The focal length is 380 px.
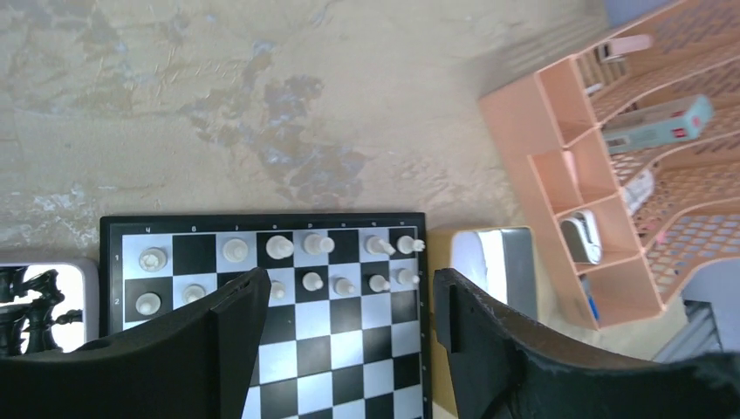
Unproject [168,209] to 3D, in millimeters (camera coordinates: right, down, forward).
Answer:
(-167, -3, 302)

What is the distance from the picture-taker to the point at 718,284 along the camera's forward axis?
0.63 metres

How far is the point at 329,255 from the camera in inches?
13.45

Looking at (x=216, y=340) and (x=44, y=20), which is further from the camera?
(x=44, y=20)

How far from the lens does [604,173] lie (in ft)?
1.40

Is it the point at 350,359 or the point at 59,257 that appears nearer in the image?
the point at 59,257

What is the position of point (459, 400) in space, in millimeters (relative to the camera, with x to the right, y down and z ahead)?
(26, 58, 117)

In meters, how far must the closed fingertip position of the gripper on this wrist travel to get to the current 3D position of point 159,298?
0.20

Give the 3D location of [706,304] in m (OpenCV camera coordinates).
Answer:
(0.585, 0.161, 0.656)

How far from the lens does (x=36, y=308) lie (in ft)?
0.83

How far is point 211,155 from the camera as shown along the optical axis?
0.32 meters

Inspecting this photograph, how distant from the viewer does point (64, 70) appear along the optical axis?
0.28 metres

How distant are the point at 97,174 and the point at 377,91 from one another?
0.26m

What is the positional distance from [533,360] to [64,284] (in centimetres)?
32.3

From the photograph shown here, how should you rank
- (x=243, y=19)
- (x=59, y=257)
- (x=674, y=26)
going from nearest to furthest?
1. (x=59, y=257)
2. (x=243, y=19)
3. (x=674, y=26)

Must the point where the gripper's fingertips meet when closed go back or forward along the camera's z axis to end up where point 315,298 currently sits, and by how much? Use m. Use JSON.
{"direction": "forward", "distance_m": 0.186}

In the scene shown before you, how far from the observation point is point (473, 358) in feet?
0.34

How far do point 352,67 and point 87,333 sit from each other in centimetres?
31.4

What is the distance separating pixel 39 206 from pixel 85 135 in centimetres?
5.9

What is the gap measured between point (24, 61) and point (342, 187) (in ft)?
0.84

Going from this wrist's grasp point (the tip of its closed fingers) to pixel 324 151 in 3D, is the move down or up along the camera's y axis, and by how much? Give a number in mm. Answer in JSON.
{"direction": "up", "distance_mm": 85}

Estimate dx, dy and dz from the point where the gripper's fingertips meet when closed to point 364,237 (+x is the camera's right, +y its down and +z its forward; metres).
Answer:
(-0.003, -0.001, 0.210)

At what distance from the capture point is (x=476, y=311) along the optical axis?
0.10 metres

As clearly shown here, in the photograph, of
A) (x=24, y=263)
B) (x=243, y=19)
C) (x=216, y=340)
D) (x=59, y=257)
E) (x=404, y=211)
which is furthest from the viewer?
(x=404, y=211)

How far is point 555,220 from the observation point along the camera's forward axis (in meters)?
0.44

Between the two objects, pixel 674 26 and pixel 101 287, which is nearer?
pixel 101 287

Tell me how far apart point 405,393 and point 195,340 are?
32.9cm
